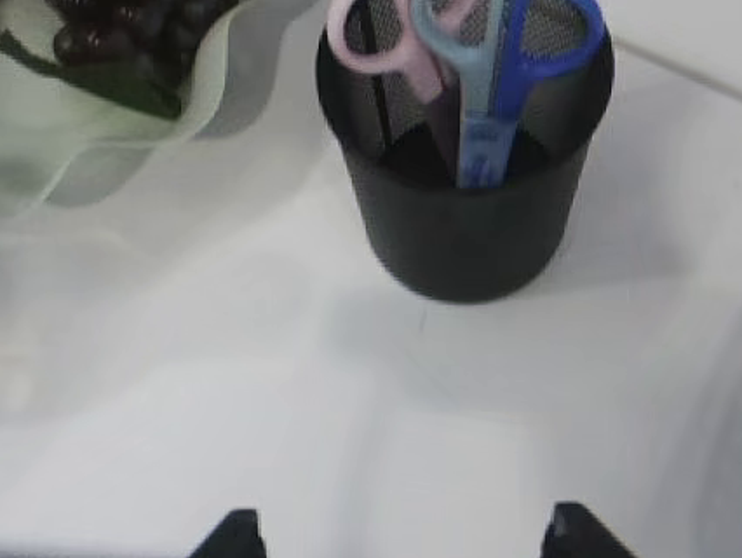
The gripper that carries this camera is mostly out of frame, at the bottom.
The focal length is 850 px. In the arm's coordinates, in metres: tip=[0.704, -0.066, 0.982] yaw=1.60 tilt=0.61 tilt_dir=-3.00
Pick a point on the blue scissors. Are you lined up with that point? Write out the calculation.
Blue scissors: pixel (499, 74)
Going straight down, the gripper lands at: (431, 514)
Gap right in the image: about 0.023 m
Gap up in the image: about 0.122 m
Image right, in the arm's axes = (cos(yaw), sin(yaw)) = (cos(1.60), sin(1.60)) = (-0.029, 1.000)
Image up, in the arm's axes = (-sin(yaw), cos(yaw)) = (-1.000, -0.029)
Move = gap right * image right + gap up * image up = 0.023 * (-0.029, 1.000) + 0.122 * (-1.000, -0.029) = (-0.123, 0.019) m
Target = tip + move = (0.704, -0.066) + (-0.123, 0.019) = (0.581, -0.047) m
Length of the move = sqrt((-0.123)^2 + 0.019^2) = 0.124 m
Lined up (within 0.02 m)? 0.124 >= 0.02, so no
